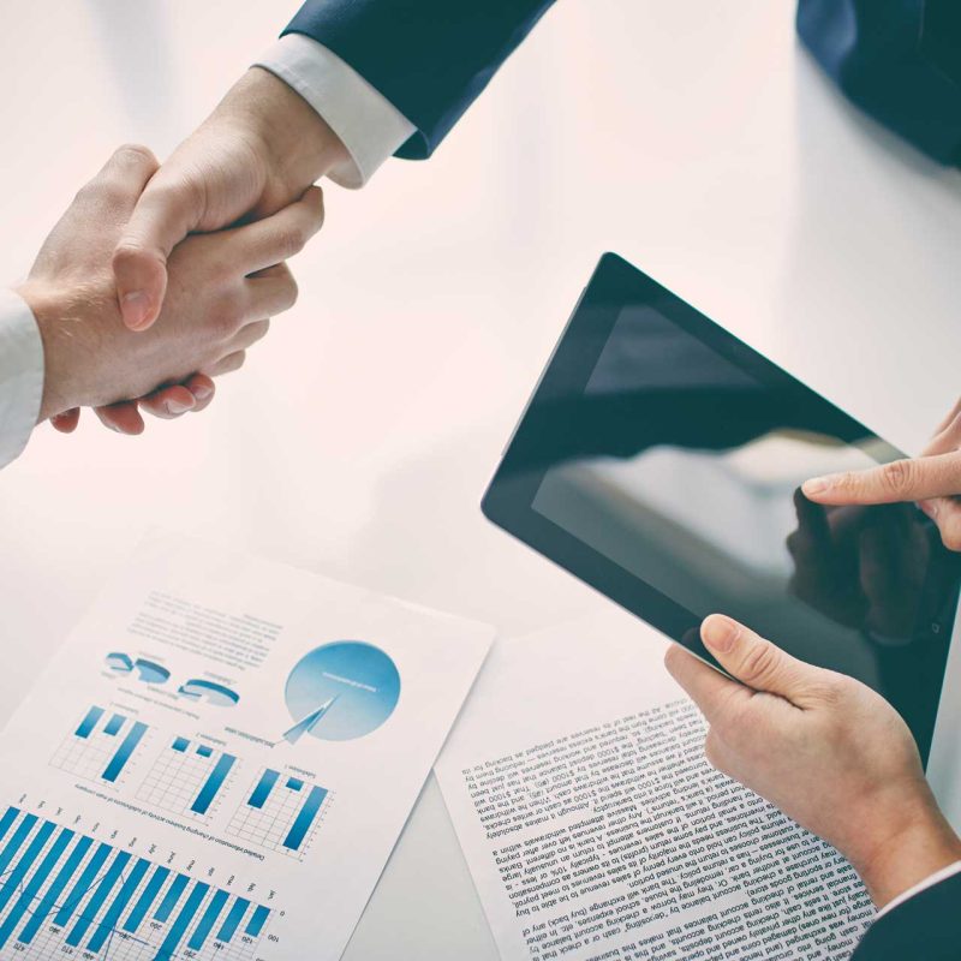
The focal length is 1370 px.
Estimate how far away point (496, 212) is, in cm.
93.9
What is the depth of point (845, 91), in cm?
97.9
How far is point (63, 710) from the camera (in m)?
0.729
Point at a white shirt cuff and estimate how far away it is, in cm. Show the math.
Pixel: (341, 105)
Edge pixels: (281, 37), (387, 156)
Size in pixels = √((387 − 281)² + (156 − 37)²) = 159 px
Physical size ≈ 9.3 cm
Distance = focal length × physical size ÷ size in pixels = 1370 × 9.3 ÷ 159 = 80.1 cm
